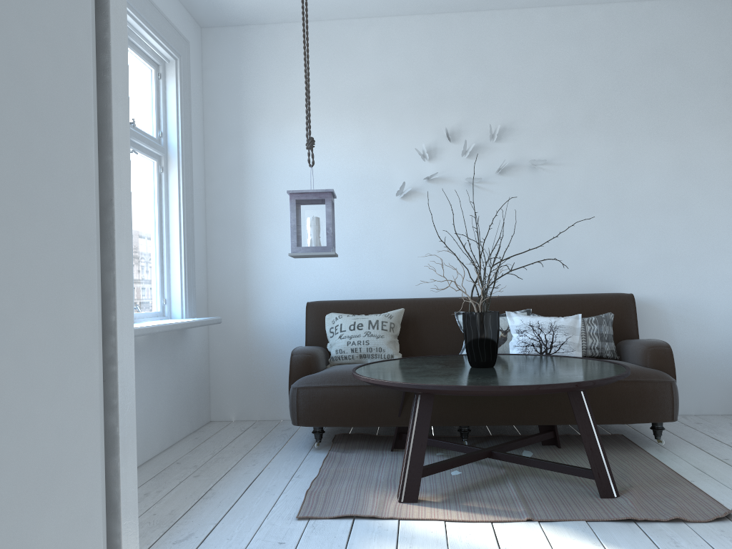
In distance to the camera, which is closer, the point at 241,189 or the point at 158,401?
the point at 158,401

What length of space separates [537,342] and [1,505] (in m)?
3.50

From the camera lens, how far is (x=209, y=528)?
94.6 inches

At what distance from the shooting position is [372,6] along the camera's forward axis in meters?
4.29

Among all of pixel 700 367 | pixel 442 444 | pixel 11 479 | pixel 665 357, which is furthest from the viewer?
pixel 700 367

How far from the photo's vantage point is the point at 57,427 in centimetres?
58

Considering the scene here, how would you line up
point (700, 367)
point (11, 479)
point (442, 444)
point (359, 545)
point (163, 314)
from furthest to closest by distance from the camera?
point (700, 367), point (163, 314), point (442, 444), point (359, 545), point (11, 479)

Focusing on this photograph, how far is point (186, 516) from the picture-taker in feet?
8.34

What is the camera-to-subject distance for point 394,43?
174 inches

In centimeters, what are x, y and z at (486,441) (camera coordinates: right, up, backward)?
(69, -90, -366)

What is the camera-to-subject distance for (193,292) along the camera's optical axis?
13.3ft

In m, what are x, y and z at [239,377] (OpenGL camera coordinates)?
(-0.90, -0.65, -4.49)

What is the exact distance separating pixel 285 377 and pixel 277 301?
0.54 meters

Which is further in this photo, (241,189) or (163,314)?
(241,189)

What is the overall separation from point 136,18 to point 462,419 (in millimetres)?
2742

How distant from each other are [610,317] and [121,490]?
146 inches

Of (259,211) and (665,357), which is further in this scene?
(259,211)

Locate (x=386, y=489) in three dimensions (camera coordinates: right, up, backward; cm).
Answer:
(9, -90, -280)

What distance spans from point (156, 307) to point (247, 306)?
79cm

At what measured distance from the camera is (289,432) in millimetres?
4045

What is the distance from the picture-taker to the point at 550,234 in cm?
434

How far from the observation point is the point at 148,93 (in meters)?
3.79

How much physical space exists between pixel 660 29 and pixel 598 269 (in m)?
1.67
